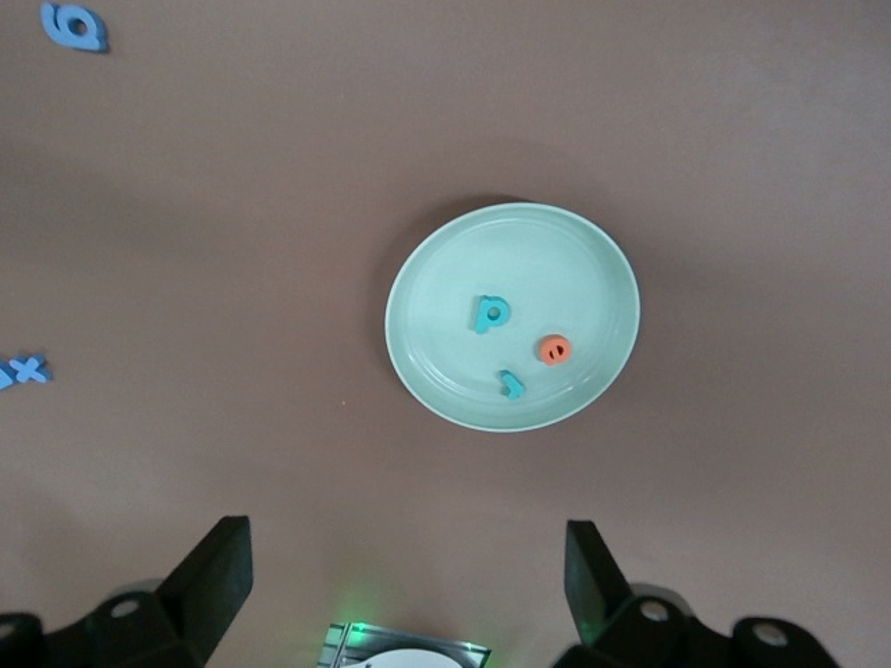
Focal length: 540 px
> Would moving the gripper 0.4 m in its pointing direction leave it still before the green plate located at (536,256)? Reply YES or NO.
NO
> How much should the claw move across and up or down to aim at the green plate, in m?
0.081 right, then 0.091 up
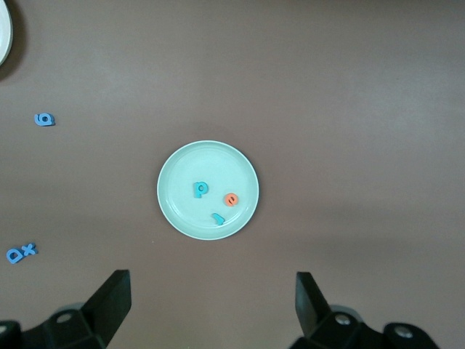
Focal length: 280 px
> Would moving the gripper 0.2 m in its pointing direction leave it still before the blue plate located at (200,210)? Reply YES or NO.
YES
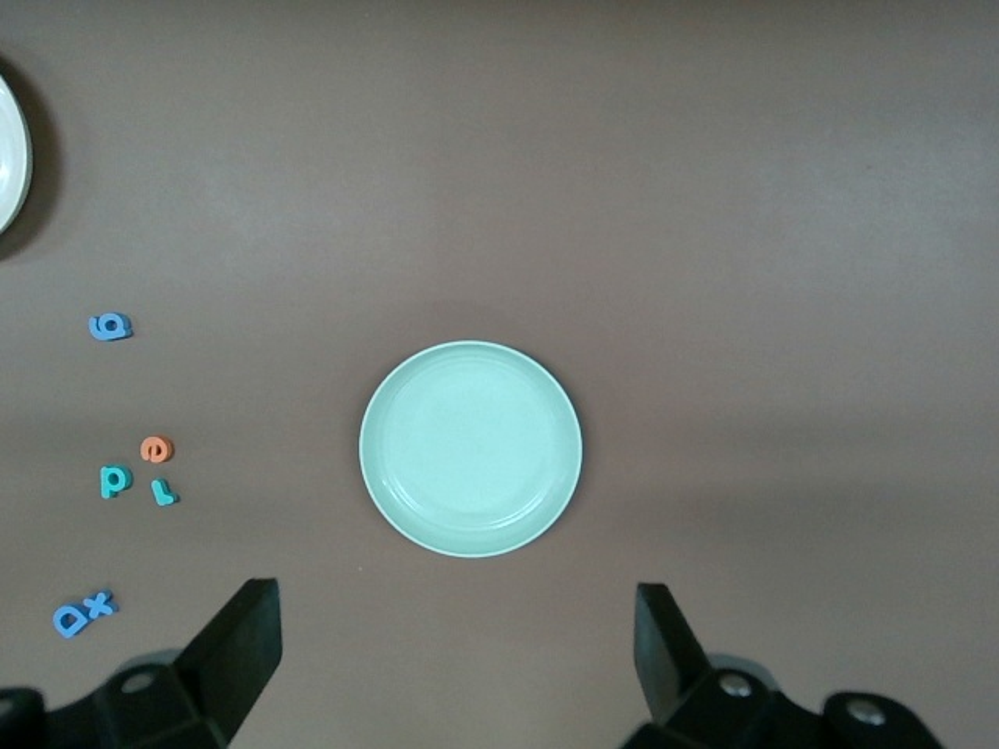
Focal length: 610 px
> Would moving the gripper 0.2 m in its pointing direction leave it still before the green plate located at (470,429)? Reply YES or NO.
YES
